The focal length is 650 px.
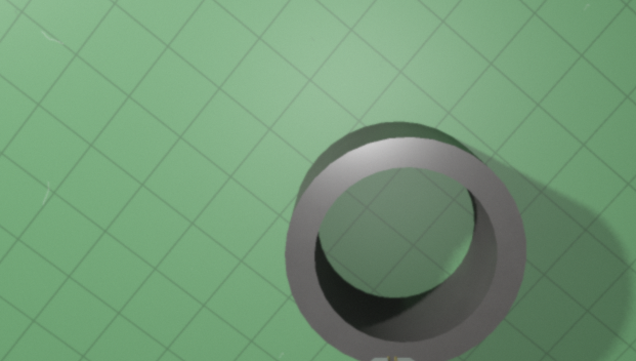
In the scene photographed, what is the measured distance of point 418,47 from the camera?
11.75 inches

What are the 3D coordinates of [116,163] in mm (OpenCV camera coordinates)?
(-96, -8, 315)

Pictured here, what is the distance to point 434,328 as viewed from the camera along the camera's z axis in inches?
11.22

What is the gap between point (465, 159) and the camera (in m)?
0.261

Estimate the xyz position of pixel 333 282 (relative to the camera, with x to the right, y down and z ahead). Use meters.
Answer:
(0.007, 0.047, 0.305)

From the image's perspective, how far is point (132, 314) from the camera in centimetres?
33.2

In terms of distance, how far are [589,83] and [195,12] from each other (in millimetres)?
186

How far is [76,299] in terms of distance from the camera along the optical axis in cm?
33.1

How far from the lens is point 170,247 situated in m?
0.324

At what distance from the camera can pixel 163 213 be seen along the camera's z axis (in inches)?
12.60

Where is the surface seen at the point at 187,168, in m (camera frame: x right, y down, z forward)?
(-0.062, -0.006, 0.315)

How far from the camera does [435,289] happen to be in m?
0.320

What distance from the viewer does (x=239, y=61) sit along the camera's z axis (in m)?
0.303
